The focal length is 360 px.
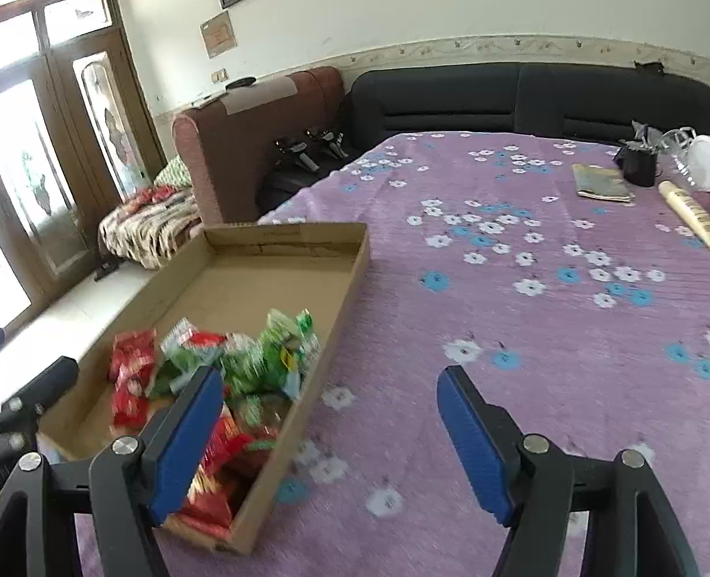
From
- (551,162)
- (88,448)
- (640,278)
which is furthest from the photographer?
(551,162)

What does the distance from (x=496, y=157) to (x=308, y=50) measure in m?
1.756

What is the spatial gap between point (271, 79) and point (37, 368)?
2099 mm

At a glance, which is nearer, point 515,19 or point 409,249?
point 409,249

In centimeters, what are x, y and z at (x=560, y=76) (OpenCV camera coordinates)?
(84.1, -82.9, 109.0)

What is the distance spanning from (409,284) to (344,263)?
0.076 meters

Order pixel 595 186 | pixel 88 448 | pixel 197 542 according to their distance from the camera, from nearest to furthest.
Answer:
1. pixel 197 542
2. pixel 88 448
3. pixel 595 186

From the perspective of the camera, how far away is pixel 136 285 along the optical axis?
2067mm

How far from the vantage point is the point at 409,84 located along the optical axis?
1435 millimetres

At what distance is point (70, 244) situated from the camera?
2255 mm

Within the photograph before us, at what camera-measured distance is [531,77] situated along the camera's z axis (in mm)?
1147

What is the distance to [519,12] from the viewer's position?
1136 mm

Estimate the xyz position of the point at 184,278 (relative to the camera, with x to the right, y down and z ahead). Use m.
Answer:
(-0.188, -0.010, 0.367)

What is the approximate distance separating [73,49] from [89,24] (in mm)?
311

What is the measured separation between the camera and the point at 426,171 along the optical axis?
53.8 centimetres

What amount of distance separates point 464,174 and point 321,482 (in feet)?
1.522

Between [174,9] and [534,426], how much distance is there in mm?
3166

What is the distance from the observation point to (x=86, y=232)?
235.6cm

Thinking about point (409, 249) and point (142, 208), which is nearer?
point (409, 249)

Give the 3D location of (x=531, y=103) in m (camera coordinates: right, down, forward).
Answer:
(0.716, -0.725, 1.179)

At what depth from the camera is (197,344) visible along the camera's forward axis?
0.831 ft

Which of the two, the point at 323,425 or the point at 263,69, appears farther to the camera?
the point at 263,69

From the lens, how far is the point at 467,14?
1262 mm
